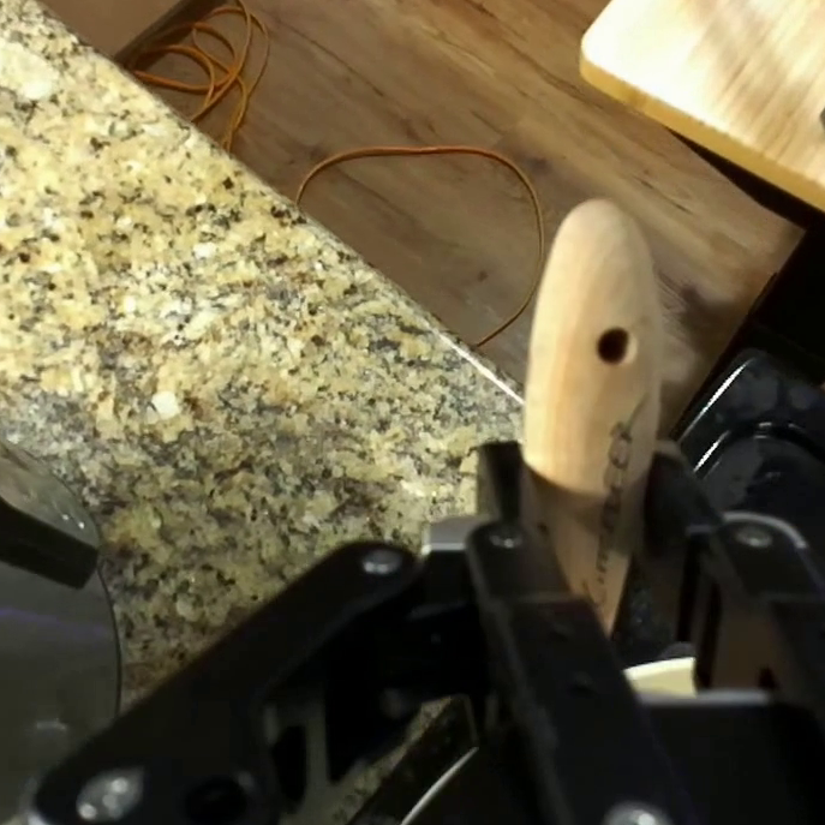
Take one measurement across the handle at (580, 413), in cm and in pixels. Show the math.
True size ≈ 2.2 cm
Endpoints: (525, 411), (657, 416)
Size in the image = √((657 - 525)² + (416 - 411)²) = 132 px
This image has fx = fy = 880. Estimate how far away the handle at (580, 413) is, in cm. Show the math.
Distance = focal length · true size / size in the image = 880 · 2.2 / 132 = 14.7 cm
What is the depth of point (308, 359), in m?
0.47
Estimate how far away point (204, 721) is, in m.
0.09
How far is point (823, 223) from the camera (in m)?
0.50
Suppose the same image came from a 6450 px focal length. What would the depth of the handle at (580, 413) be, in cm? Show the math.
Distance = focal length · true size / size in the image = 6450 · 2.2 / 132 = 107.5 cm
